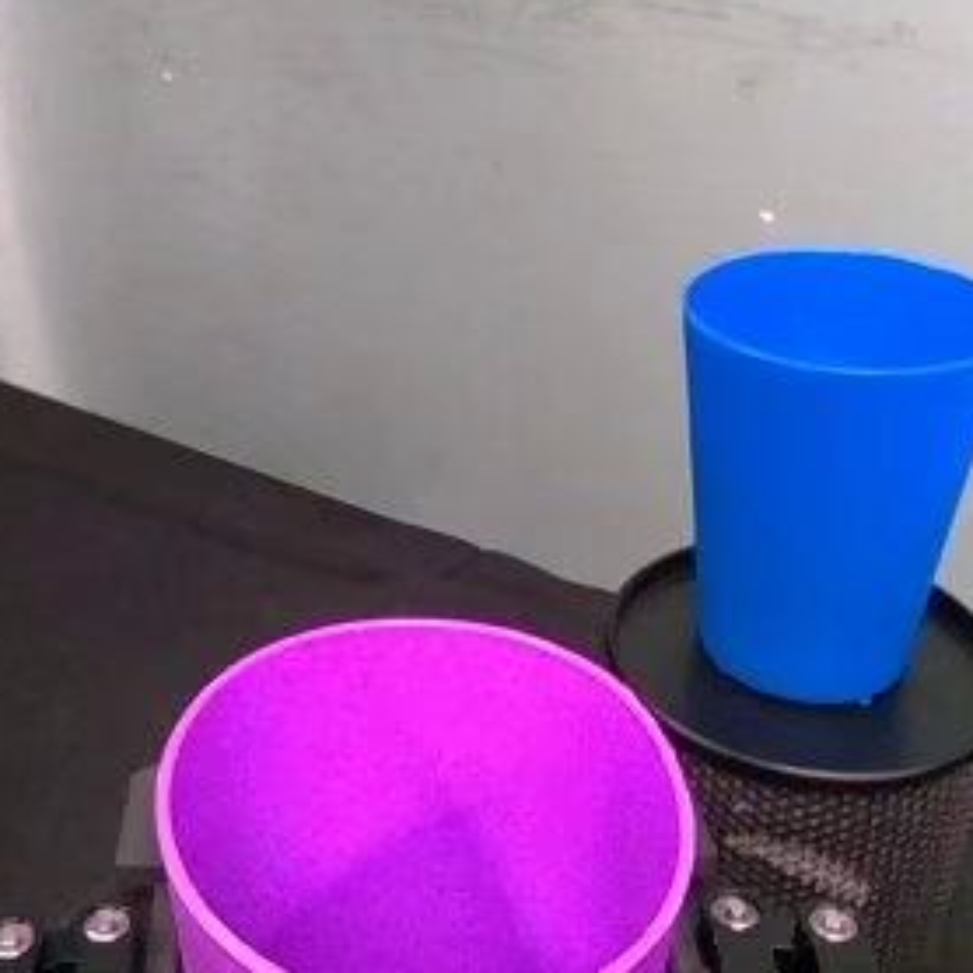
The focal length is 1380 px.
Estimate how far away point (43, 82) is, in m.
0.99
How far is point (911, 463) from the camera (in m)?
0.25
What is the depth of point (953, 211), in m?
0.65
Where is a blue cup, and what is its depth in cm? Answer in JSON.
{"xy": [845, 372], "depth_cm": 24.6}
